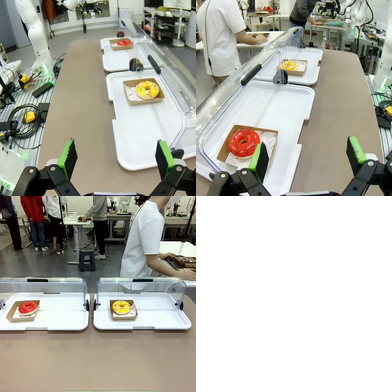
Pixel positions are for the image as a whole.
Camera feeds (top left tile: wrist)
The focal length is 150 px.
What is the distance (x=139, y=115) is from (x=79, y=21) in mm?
4197

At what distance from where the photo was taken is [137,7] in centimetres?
360.6

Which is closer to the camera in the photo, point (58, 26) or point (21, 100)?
point (21, 100)

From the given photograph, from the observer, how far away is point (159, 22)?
2.68 metres

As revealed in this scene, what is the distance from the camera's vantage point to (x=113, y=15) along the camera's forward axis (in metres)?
3.82

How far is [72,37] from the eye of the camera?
371.3 cm

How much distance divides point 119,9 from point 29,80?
357.0 centimetres

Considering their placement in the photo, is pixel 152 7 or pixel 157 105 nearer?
pixel 157 105

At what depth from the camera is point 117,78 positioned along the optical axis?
0.67 meters

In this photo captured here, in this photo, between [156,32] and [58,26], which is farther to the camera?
[58,26]

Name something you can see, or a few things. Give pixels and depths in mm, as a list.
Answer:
- table (83, 94): 645 mm

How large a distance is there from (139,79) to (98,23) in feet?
13.05

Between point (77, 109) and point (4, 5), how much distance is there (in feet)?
15.21

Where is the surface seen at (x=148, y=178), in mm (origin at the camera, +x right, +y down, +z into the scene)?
(135, 223, 350)

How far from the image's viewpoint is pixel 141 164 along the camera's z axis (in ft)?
1.19

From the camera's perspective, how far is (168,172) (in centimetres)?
8.9

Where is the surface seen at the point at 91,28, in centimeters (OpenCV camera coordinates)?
(-22.4, -206.1, 409.2)

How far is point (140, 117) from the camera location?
50.3 centimetres
